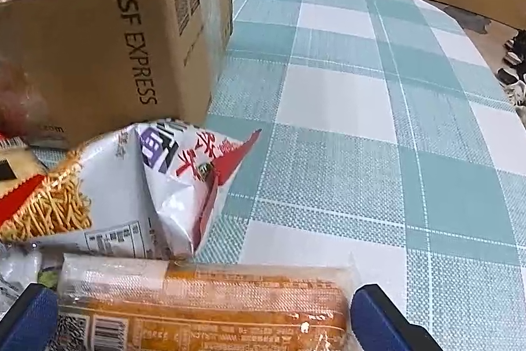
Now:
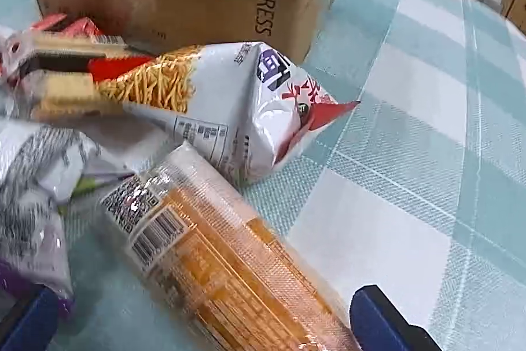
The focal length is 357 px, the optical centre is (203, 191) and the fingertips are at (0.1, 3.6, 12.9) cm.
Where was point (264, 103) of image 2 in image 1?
[161, 189]
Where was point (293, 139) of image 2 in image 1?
[205, 210]
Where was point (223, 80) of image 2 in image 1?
[114, 179]
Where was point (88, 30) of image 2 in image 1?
out of view
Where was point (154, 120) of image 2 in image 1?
[65, 245]
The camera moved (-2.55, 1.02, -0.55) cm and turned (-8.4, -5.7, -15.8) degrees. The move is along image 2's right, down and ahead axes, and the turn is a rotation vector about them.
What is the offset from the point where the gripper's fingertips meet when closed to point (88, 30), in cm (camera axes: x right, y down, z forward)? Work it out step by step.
Same point in image 1: out of view, so can't triangulate
Estimated depth ≈ 21.9 cm
Right of the camera ≈ -8.0 cm
Down from the camera ≈ -11.1 cm
Offset = (right, down, depth) - fingertips = (-8.0, -11.1, 21.9) - (0.1, 3.6, 12.9) = (-8.1, -14.7, 9.0) cm
Would closing now pinch that exact spot? no
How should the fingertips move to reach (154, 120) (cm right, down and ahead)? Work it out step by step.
Same point in image 1: (65, 245)
Lens distortion: too large to triangulate
Estimated depth ≈ 14.6 cm
Right of the camera = (x - centre x) * depth / focal length = (154 - 203) * 14.6 / 357 = -2.0 cm
Down from the camera = (y - centre y) * depth / focal length = (120 - 191) * 14.6 / 357 = -2.9 cm
Offset = (right, down, depth) - fingertips = (-2.0, -2.9, 14.6) - (0.1, 3.6, 12.9) = (-2.1, -6.5, 1.7) cm
Would closing now pinch that exact spot? no
